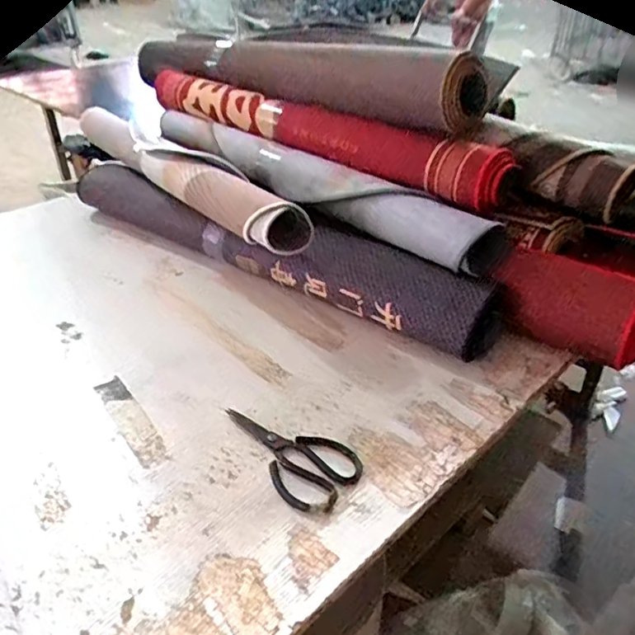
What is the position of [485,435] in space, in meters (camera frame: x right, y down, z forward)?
(0.227, 0.160, 0.751)

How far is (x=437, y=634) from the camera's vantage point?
120.6cm

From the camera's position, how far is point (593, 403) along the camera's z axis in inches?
71.60

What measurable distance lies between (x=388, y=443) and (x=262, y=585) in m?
0.245

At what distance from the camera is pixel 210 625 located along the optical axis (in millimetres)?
552

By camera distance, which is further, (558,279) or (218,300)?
(218,300)

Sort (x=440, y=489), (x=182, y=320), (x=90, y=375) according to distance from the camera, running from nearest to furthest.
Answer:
(x=440, y=489) → (x=90, y=375) → (x=182, y=320)

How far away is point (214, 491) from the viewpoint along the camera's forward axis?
2.224ft

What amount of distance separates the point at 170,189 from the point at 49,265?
0.991ft

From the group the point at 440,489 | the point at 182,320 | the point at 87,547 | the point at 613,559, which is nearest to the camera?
the point at 87,547

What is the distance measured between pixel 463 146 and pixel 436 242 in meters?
0.173

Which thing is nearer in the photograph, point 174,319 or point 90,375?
point 90,375

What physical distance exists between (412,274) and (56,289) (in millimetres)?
665

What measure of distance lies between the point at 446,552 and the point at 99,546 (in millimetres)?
1038

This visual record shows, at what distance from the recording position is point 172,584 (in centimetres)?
58.3

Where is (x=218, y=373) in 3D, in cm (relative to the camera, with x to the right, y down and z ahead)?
(-15.1, 8.4, 84.2)

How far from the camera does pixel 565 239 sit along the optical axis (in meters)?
1.016

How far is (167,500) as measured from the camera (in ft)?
2.190

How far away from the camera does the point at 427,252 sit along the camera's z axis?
91.6cm

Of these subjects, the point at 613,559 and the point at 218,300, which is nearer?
the point at 218,300

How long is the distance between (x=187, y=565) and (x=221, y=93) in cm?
101.7

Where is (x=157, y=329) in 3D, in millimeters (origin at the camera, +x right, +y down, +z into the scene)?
(-269, 20, 932)

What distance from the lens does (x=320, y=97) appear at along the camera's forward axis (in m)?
1.203
